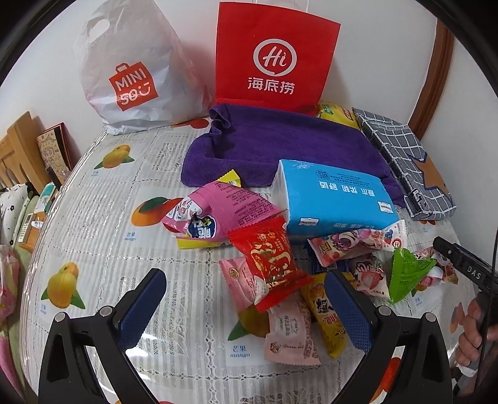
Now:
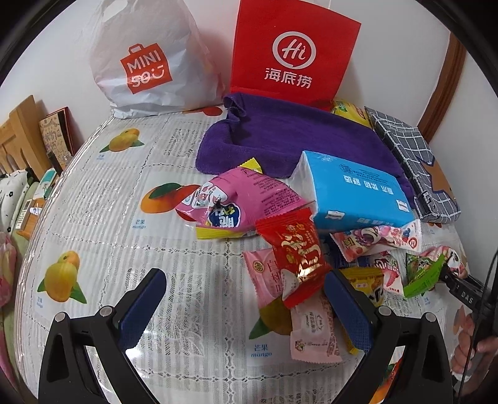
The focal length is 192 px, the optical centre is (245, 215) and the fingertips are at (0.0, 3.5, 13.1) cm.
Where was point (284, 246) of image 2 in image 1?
[253, 254]
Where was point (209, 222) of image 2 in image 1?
[189, 233]
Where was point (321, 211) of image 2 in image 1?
[294, 218]
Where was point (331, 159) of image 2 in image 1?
[308, 166]
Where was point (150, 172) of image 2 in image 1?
[140, 187]
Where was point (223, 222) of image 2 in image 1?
[202, 233]
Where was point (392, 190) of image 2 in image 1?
[373, 192]
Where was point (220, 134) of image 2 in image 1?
[202, 148]
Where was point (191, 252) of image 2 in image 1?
[176, 261]
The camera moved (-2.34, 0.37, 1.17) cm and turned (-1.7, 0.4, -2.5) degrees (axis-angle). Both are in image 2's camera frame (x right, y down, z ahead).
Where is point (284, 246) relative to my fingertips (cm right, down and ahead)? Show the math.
In image 1: (253, 254)
Lens distortion: small
Corrected for the turn = (253, 254) rotated by (1.7, -0.4, 2.5) degrees = (250, 248)
Shift in x = 250 - 284 = -34 px
Pixels from centre = 250 - 245 = 5 px
Depth = (focal length * move right - pixels from centre * move ahead) / shift = (192 * (-2.34) - 5 * 1.17) / (-34) = (-449.28 - 5.85) / (-34) = -455.13 / (-34) = 13.4 cm
Right of the camera = (x - centre x) * depth / focal length = (284 - 245) * 13.4 / 192 = 2.7 cm
Down from the camera = (y - centre y) * depth / focal length = (246 - 215) * 13.4 / 192 = 2.2 cm
Offset = (right, down, depth) - fingertips = (2.7, 2.2, 13.4) - (0.0, 3.5, 13.1) = (2.7, -1.3, 0.3) cm
If I closed now, would that point be between the fingertips? maybe
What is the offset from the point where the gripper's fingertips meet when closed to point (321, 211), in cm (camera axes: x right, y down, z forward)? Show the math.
In image 1: (294, 218)
Lens distortion: too large to triangulate
Depth by eye: about 15.6 cm
Right of the camera: about 6.6 cm
Down from the camera: about -0.4 cm
Offset = (right, down, depth) - fingertips = (6.6, -0.4, 15.6) - (0.0, 3.5, 13.1) = (6.6, -3.9, 2.5) cm
If I closed now, would that point be between the fingertips? no
